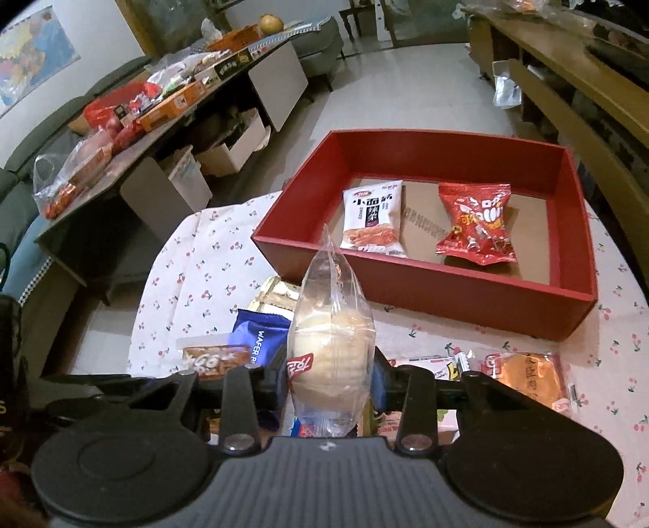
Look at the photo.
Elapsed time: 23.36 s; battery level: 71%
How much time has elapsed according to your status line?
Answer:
The elapsed time is 23.36 s.
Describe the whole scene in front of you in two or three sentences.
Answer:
A table with a white floral cloth holds an open red box with two snack packets inside, and more packaged food lies in front of it. Your black gripper is at the bottom of the view, around a clear plastic bag of pale, bread-like food. Behind the table are a cluttered desk on the left, a wooden shelf or bench on the right, and a pale floor.
Let me know the depth of the white packet @ (x=372, y=219). No need to be exact. Use a full sentence.
Answer:
From where the picture was taken, the white packet @ (x=372, y=219) is about 29 centimeters away.
What's nearer the camera in this picture, the blue wafer packet @ (x=259, y=336) or the red box @ (x=446, y=285)? Use a full sentence.
Answer:
In this photo, of the blue wafer packet @ (x=259, y=336) and the red box @ (x=446, y=285), the one closer to the camera is the red box.
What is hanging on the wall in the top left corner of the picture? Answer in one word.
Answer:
Map
The red packet @ (x=476, y=223) is how far from the camera? No need to be exact. Use a full sentence.
Answer:
The red packet @ (x=476, y=223) appears at a camera distance of 25 centimeters.
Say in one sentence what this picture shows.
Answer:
It shows a black gripper over a cloth-covered table with assorted packaged snacks and an open red box, in a cluttered room.
